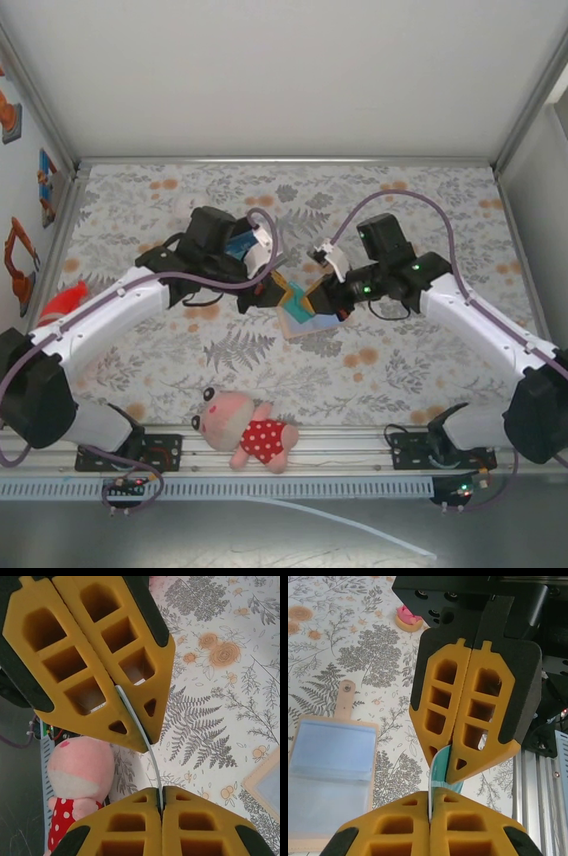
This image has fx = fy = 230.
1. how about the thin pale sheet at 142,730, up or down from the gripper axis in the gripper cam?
Up
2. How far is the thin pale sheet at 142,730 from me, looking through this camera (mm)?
80 millimeters
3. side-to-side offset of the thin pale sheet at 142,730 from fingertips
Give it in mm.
Left by 7 millimeters
